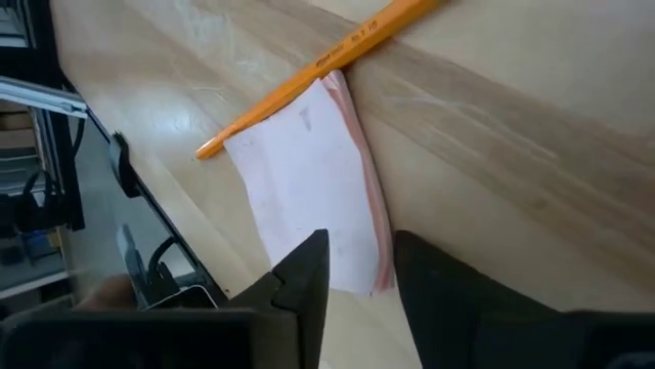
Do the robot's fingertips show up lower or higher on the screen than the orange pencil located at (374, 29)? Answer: Lower.
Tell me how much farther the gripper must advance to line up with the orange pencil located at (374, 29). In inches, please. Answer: 0.4 in.
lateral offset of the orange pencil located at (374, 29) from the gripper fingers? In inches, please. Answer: Right: 0.1 in.
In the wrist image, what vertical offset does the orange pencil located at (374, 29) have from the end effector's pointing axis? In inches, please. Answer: Up: 2.5 in.
